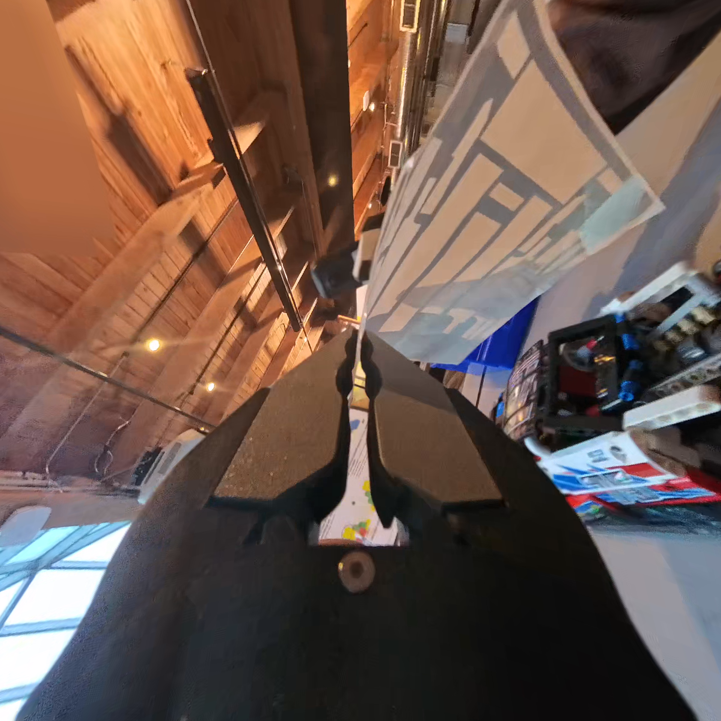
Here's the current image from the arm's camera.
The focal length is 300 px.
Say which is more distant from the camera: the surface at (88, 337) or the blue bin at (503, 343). the surface at (88, 337)
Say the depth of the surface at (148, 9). around 2.282 m
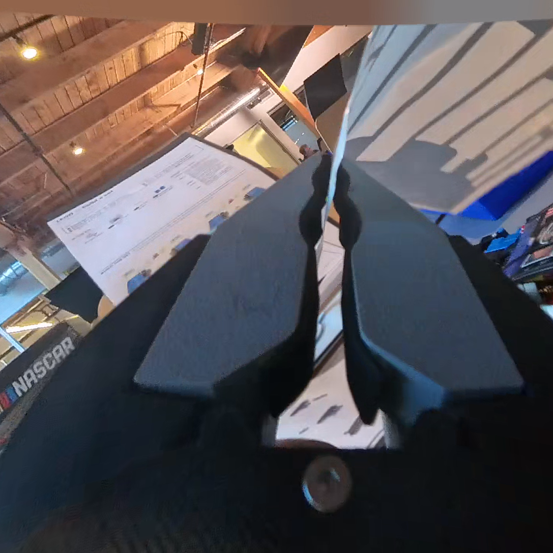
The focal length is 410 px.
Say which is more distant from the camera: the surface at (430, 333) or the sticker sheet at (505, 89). the sticker sheet at (505, 89)
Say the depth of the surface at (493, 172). around 0.161 m
